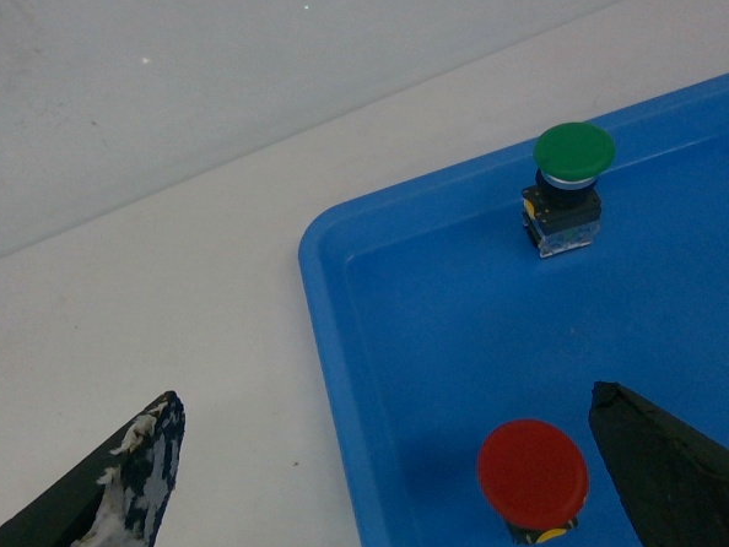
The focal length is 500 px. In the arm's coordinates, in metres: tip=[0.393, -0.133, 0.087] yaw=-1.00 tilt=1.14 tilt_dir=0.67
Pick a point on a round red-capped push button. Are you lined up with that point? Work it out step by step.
Round red-capped push button: pixel (534, 480)
Where the gripper would land if lowered vertically: (449, 534)
Offset right in the image ≈ 0.036 m
Offset up in the image ≈ 0.006 m
Image right, in the arm's axes = (cos(yaw), sin(yaw)) = (cos(-1.00), sin(-1.00)) = (0.540, -0.841)
Image up, in the arm's axes = (-sin(yaw), cos(yaw)) = (0.841, 0.540)
Move = offset right * image right + offset up * image up = 0.036 * (0.540, -0.841) + 0.006 * (0.841, 0.540) = (0.024, -0.027) m
Target = tip + move = (0.393, -0.133) + (0.024, -0.027) = (0.417, -0.160) m
Distance to move = sqrt(0.024^2 + (-0.027)^2) = 0.036 m
Lined up (within 0.02 m)? 0.036 >= 0.02, so no
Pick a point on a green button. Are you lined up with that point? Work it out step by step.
Green button: pixel (572, 151)
Where the gripper would land if lowered vertically: (449, 534)
Offset right in the image ≈ 0.087 m
Offset up in the image ≈ 0.160 m
Image right, in the arm's axes = (cos(yaw), sin(yaw)) = (cos(-1.00), sin(-1.00)) = (0.540, -0.841)
Image up, in the arm's axes = (-sin(yaw), cos(yaw)) = (0.841, 0.540)
Move = offset right * image right + offset up * image up = 0.087 * (0.540, -0.841) + 0.160 * (0.841, 0.540) = (0.182, 0.013) m
Target = tip + move = (0.393, -0.133) + (0.182, 0.013) = (0.575, -0.120) m
Distance to move = sqrt(0.182^2 + 0.013^2) = 0.182 m
Lined up (within 0.02 m)? 0.182 >= 0.02, so no
